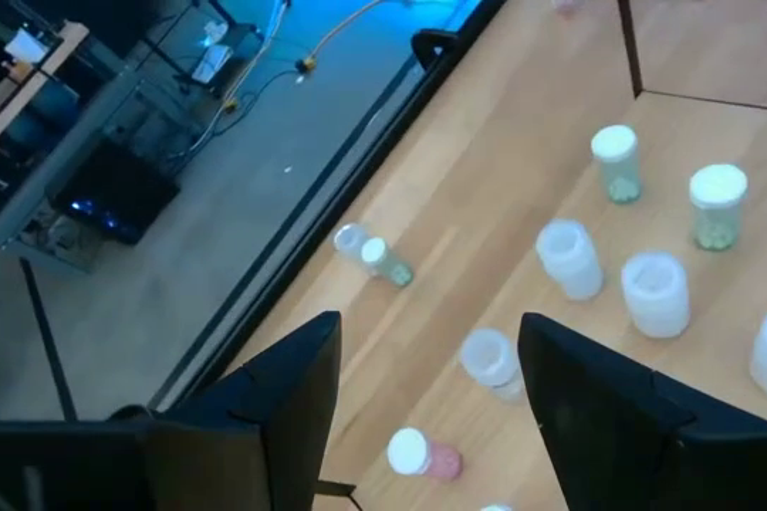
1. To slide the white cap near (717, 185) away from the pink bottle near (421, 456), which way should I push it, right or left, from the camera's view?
Right
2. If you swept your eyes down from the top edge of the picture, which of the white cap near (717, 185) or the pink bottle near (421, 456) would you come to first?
The white cap
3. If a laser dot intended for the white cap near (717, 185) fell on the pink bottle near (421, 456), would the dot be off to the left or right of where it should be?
Left
